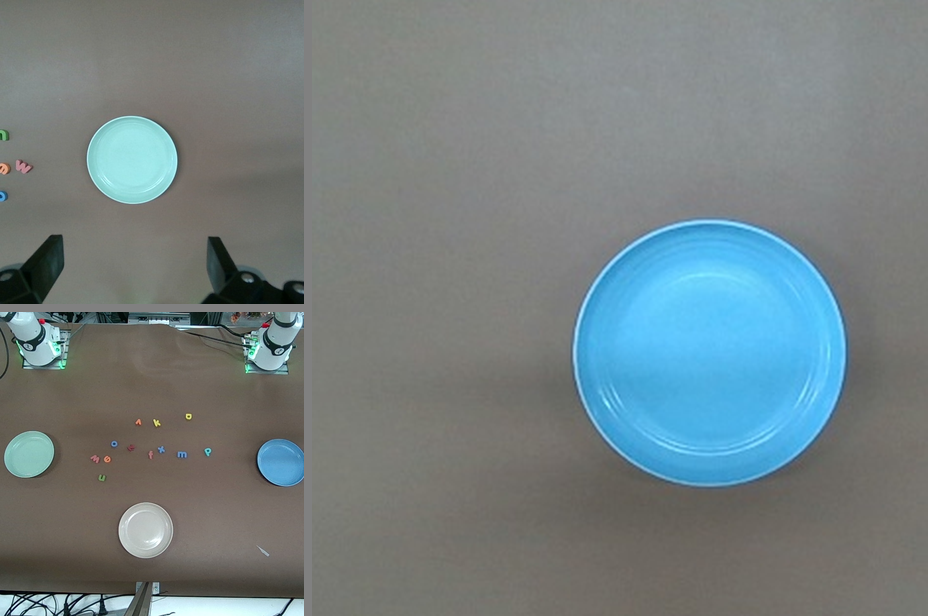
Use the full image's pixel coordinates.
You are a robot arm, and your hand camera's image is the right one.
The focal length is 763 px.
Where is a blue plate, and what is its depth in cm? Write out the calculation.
Pixel: (709, 354)
Edge pixels: (573, 353), (846, 353)
Apparent span = 846 - 573 = 273 px
Real span ≈ 19.6 cm
Depth = focal length · real span / apparent span = 763 · 19.6 / 273 = 54.8 cm
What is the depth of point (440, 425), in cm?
58.8
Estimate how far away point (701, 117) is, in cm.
54.0
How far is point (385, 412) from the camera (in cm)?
58.7
